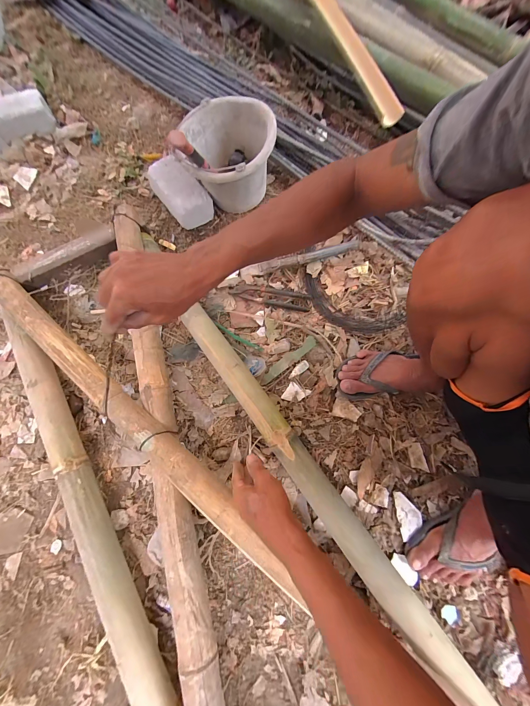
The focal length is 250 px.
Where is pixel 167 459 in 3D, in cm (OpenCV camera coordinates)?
(-17.5, 19.3, 45.6)

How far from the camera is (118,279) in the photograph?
0.284 m

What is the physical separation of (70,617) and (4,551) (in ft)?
0.652

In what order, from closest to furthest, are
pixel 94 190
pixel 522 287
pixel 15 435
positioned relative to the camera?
pixel 522 287
pixel 15 435
pixel 94 190

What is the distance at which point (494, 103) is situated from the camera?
7.72 inches

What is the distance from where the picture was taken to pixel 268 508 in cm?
32.1

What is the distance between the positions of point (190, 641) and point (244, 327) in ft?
1.957

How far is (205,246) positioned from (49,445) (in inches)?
20.39

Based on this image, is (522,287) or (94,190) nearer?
(522,287)

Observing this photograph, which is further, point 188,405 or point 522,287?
point 188,405

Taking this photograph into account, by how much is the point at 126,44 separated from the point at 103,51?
96 mm

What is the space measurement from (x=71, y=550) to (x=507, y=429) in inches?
34.03

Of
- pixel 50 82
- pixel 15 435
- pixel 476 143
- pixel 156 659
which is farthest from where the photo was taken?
pixel 50 82

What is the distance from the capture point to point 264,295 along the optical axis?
685mm

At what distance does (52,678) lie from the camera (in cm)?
46.8

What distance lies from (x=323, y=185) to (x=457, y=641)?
857 millimetres

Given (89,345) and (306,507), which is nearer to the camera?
(306,507)

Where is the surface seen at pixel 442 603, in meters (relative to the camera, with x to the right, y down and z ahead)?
(0.361, 0.509, 0.513)

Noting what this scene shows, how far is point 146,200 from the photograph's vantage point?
78.5 cm

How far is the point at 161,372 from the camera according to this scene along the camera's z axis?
54.5cm

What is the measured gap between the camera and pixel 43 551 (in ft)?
1.766

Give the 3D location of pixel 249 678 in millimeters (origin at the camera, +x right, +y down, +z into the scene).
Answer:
(-29, 616, 478)

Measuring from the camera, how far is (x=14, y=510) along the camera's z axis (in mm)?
558
